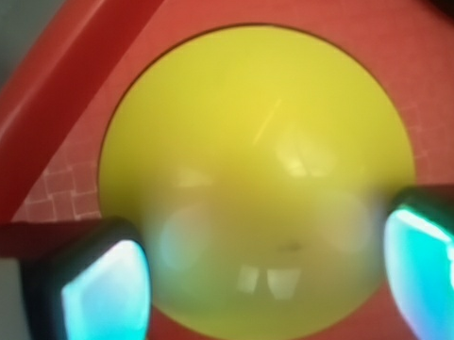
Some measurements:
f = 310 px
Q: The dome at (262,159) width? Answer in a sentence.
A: The width of the dome at (262,159) is 62 millimeters.
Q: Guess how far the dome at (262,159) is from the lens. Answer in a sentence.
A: Looking through the camera, the dome at (262,159) is about 63 millimeters away.
